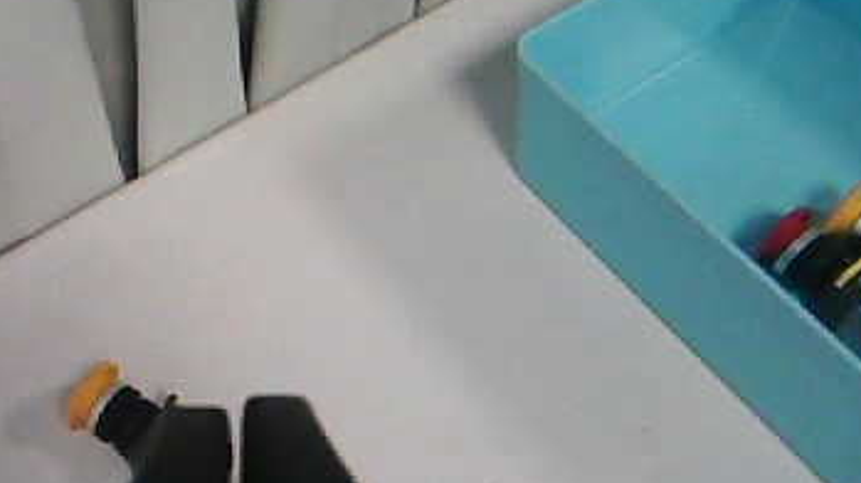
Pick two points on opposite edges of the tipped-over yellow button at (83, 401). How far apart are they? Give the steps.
Actual size: about 3.5 cm
Edges: (67, 425), (111, 362)
Size in pixels = sqrt((111 - 67)^2 + (425 - 362)^2) = 77 px
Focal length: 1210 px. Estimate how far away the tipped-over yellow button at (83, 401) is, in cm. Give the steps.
Depth = focal length * actual size / size in pixels = 1210 * 3.5 / 77 = 55.0 cm
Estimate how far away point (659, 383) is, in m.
0.597
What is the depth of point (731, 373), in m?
0.581
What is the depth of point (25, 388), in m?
0.617
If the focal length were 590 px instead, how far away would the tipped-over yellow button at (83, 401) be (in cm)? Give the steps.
Depth = focal length * actual size / size in pixels = 590 * 3.5 / 77 = 26.8 cm
